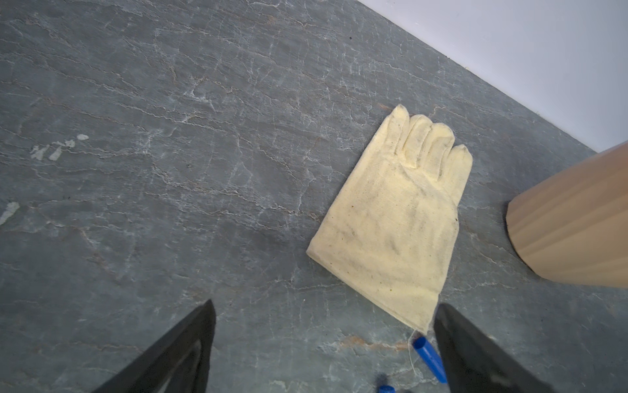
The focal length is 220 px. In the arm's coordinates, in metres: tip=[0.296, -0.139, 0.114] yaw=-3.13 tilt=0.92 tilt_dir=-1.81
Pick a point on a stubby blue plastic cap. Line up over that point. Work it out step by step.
Stubby blue plastic cap: pixel (422, 346)
Going straight down, the gripper lands at: (277, 310)
Gap right in the picture ≈ 0.128 m
Gap up in the picture ≈ -0.028 m
Picture right, in the arm's axes = (cos(yaw), sin(yaw)) = (cos(-3.13), sin(-3.13)) = (-1.000, -0.012)
Picture up, in the arm's axes = (-sin(yaw), cos(yaw)) = (0.012, -1.000)
Move = gap right × picture right + gap up × picture up = 0.128 × (-1.000, -0.012) + (-0.028) × (0.012, -1.000) = (-0.128, 0.026) m
Target = tip + move = (0.296, -0.139) + (-0.128, 0.026) = (0.168, -0.113) m
Distance to move = √((-0.128)² + 0.026²) = 0.131 m
Lined up before moving (within 0.02 m)? 0.131 ≥ 0.02, so no
